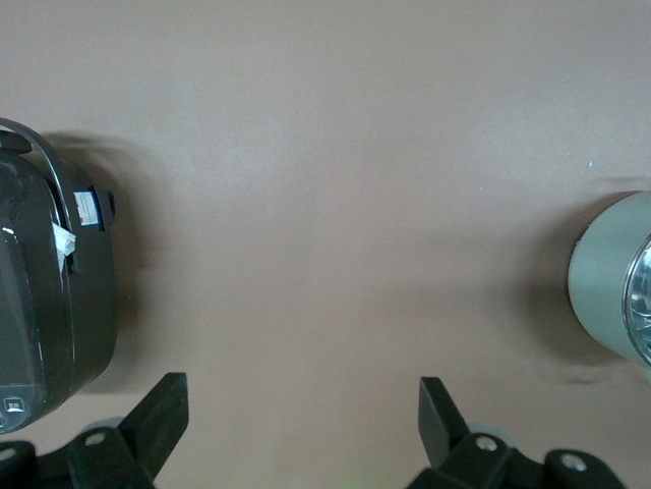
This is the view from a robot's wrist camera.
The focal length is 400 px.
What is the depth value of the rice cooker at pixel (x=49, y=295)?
Approx. 45.5 cm

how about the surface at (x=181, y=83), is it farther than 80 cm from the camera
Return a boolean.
False

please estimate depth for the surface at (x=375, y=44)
Approx. 56.1 cm

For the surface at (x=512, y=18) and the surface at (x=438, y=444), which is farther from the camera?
The surface at (x=512, y=18)

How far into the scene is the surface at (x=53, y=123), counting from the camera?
Approx. 59.4 cm

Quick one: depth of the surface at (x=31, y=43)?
Approx. 57.8 cm

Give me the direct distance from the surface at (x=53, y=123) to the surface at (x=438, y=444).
Approx. 69.8 cm

